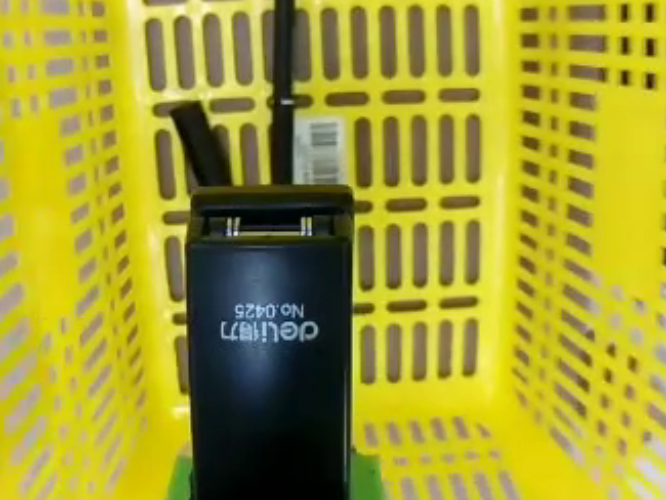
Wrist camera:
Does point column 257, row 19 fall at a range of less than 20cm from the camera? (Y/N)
N
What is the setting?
It is the inside of a yellow plastic basket with slotted walls.
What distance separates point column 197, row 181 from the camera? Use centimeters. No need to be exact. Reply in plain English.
Its depth is about 36cm.
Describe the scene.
A black deli stapler is seen from above, over a bright yellow plastic basket with slotted sides and bottom. Slim black objects and a white label with a barcode are also in the basket. Bits of green show at the bottom edge of the photo, on either side of the stapler.
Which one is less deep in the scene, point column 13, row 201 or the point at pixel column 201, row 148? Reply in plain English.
Point column 13, row 201 is the nearer one.
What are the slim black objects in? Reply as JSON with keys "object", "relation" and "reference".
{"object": "slim black objects", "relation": "in", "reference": "yellow basket"}
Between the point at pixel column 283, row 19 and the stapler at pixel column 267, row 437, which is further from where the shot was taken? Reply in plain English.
I'd go with the point at pixel column 283, row 19.
